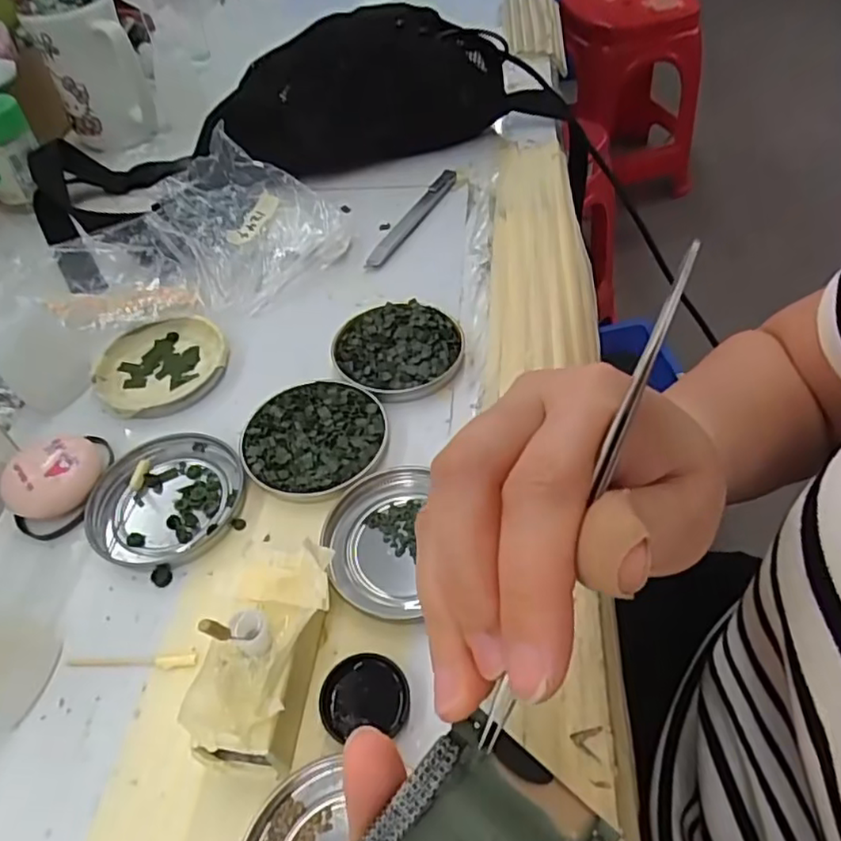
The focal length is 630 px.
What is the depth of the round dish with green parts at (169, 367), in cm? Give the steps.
Edge pixels: (95, 392), (227, 341)
True size ≈ 8.8 cm
Apparent size = √((227 - 95)² + (392 - 341)²) = 142 px
Distance from the camera = focal length × true size / apparent size = 630 × 8.8 / 142 = 39.0 cm
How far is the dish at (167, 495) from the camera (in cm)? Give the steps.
Edge pixels: (85, 504), (243, 504)
True size ≈ 8.2 cm
Apparent size = 243 - 85 = 158 px
Distance from the camera = focal length × true size / apparent size = 630 × 8.2 / 158 = 32.7 cm
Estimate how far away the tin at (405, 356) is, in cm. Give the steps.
Edge pixels: (331, 348), (464, 348)
True size ≈ 8.1 cm
Apparent size = 464 - 331 = 133 px
Distance from the camera = focal length × true size / apparent size = 630 × 8.1 / 133 = 38.4 cm
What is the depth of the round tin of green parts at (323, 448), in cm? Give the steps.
Edge pixels: (240, 440), (387, 440)
True size ≈ 8.0 cm
Apparent size = 387 - 240 = 147 px
Distance from the camera = focal length × true size / apparent size = 630 × 8.0 / 147 = 34.3 cm
